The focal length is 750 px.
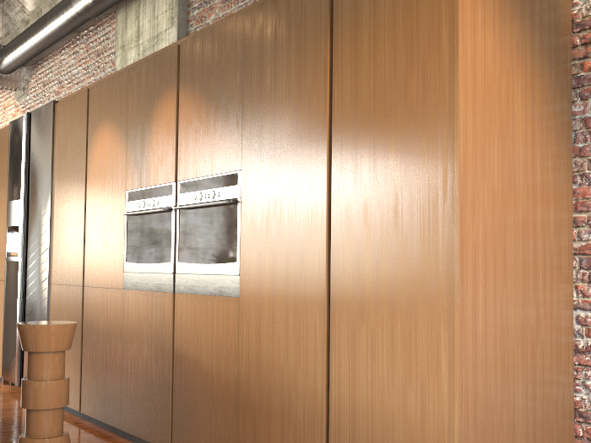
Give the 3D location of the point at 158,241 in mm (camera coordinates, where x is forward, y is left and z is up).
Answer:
(5613, 1019, -151)

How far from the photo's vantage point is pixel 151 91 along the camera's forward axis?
582cm

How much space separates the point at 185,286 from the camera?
5.23m

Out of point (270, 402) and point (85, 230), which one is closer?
point (270, 402)

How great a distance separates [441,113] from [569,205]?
0.92 meters

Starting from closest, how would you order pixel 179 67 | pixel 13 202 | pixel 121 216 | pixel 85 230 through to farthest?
pixel 179 67 → pixel 121 216 → pixel 85 230 → pixel 13 202

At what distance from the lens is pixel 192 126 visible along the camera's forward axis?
5.25 metres

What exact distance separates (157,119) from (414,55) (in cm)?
273

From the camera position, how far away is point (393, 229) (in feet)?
11.7

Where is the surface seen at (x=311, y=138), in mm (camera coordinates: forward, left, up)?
(4130, -87, 456)

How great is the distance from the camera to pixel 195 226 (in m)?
5.16

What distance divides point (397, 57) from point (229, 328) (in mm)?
2065

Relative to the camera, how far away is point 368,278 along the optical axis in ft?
12.1

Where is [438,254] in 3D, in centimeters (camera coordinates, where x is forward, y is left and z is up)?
(332, -64, -15)

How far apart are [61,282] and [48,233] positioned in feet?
1.97

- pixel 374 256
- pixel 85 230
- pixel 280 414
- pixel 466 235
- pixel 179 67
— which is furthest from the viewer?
pixel 85 230

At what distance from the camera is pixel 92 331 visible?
6568 millimetres

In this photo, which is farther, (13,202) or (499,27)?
(13,202)

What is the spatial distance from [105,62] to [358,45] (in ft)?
19.2

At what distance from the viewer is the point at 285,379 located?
422 centimetres

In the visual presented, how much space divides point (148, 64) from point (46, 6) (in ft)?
18.2

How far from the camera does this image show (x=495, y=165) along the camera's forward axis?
339 cm

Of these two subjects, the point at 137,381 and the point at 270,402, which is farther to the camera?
the point at 137,381
